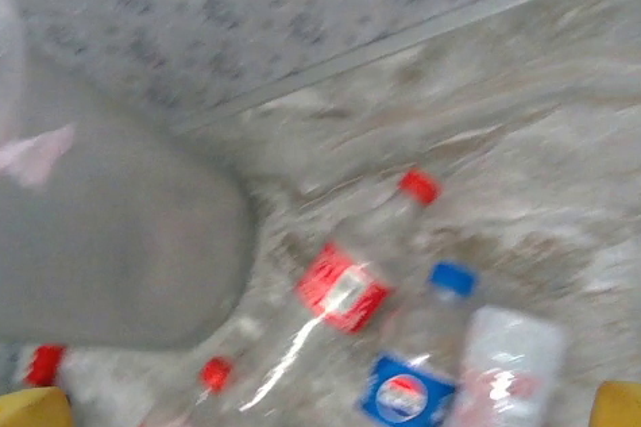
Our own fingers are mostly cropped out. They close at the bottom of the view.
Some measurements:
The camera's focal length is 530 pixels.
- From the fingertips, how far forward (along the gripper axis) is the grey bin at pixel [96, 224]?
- Approx. 0.268 meters.
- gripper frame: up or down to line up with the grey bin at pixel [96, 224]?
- It's down.
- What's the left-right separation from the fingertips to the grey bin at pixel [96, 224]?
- Best guess: 0.166 meters left.
